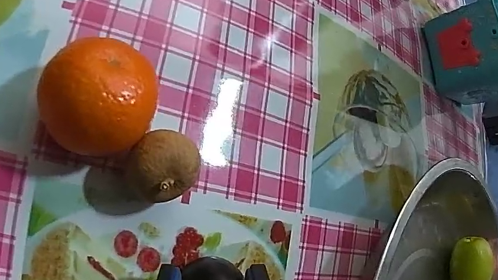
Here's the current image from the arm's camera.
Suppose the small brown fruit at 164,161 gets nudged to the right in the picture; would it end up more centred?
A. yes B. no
A.
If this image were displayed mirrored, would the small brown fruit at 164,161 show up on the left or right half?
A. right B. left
A.
